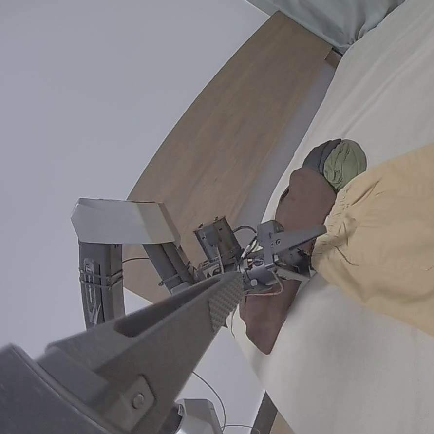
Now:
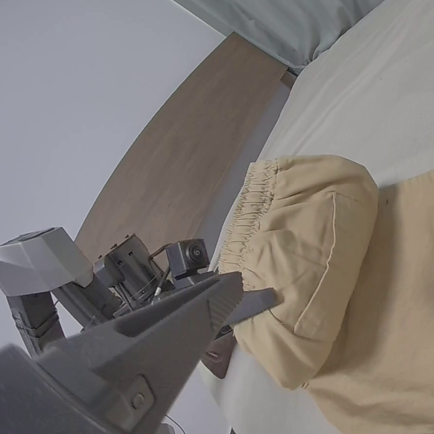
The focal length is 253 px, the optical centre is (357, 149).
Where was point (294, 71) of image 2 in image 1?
[339, 51]
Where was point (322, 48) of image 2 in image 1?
[368, 27]
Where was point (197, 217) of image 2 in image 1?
[242, 191]
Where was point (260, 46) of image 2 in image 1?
[305, 24]
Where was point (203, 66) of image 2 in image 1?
[249, 45]
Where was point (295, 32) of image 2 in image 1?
[341, 11]
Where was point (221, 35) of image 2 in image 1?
[265, 14]
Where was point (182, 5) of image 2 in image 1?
out of view
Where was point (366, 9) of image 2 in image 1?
out of view
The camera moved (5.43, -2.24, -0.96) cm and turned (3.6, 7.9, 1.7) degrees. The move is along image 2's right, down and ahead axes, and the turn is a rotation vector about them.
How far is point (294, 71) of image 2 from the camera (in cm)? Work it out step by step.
Match in image 1: (339, 51)
Lens distortion: small
Without the rotation = (339, 51) rotated by (-3.6, -7.9, -1.7) degrees = (301, 68)
Shift in x = 301 - 294 = 7 px, too small to triangulate
Depth by eye: about 145.2 cm
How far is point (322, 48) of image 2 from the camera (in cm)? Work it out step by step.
Match in image 1: (368, 27)
Lens distortion: too large to triangulate
Depth by eye: about 132.0 cm
